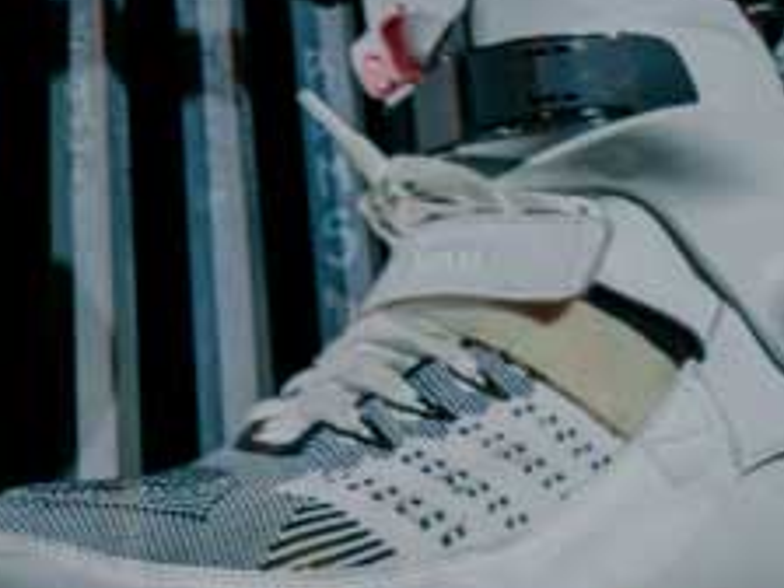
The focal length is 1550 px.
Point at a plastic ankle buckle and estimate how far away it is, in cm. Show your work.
Position in the image: (533, 89)
Endpoints: (376, 120), (684, 64)
Size in the image = √((684 - 376)² + (120 - 64)²) = 313 px
Real size ≈ 10.0 cm
Depth = focal length · real size / size in the image = 1550 · 10.0 / 313 = 49.5 cm
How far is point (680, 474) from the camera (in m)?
0.468
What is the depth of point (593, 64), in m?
0.492
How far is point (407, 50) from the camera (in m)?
0.537
